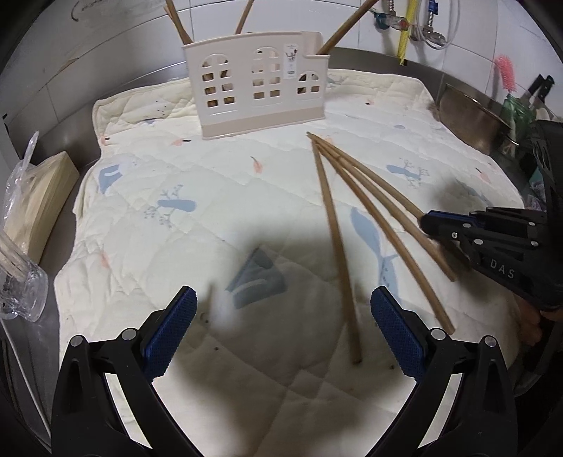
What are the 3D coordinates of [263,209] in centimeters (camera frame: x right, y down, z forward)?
(-1.8, -1.5, 19.0)

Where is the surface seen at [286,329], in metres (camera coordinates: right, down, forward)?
(0.002, 0.064, 0.126)

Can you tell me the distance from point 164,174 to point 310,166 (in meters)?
0.17

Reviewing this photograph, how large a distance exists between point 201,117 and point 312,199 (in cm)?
19.2

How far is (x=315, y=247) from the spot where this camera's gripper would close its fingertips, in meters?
0.05

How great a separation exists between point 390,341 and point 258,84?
0.961ft

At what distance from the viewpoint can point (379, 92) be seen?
0.38 metres

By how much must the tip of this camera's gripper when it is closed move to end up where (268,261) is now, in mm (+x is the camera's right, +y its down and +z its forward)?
(-11, -10, 27)

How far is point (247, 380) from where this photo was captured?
10.5 cm

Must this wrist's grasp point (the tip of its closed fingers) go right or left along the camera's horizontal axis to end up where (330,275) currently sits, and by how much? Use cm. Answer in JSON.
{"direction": "right", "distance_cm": 3.3}

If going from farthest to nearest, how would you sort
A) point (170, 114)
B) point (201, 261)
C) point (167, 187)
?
1. point (170, 114)
2. point (167, 187)
3. point (201, 261)

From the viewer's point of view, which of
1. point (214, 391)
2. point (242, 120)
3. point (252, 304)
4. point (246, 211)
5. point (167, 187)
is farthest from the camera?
point (242, 120)

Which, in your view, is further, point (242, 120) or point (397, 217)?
point (242, 120)

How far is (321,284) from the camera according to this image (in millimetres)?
145

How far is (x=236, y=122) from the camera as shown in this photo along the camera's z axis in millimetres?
267

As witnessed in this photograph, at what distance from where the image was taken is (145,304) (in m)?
0.13

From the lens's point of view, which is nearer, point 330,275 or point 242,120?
point 330,275

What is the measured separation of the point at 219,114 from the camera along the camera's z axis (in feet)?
0.83

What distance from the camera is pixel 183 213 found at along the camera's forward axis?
0.19 metres

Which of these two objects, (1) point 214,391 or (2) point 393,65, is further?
(2) point 393,65

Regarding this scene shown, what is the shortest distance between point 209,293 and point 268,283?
0.04 m

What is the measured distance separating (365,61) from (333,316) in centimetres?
48.0

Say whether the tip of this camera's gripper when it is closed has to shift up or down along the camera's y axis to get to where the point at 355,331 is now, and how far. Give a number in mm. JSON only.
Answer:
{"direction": "down", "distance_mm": 32}

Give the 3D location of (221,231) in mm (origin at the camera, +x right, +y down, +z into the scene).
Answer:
(-51, 4, 175)

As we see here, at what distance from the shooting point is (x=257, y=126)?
11.04 inches

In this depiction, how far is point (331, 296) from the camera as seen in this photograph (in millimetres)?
139

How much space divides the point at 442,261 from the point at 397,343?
0.11 m
